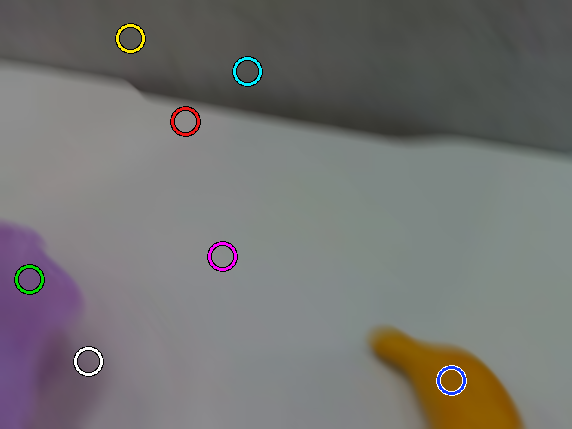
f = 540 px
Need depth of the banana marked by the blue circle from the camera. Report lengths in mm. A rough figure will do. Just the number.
260

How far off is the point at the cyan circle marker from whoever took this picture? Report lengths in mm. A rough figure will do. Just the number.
594

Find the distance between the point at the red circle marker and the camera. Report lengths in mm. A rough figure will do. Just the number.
587

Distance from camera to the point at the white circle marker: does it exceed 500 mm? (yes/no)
no

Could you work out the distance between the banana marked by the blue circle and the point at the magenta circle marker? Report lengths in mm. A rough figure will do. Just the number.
187

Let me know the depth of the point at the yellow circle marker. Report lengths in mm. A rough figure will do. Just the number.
640

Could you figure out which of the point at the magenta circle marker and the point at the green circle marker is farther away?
point at the magenta circle marker

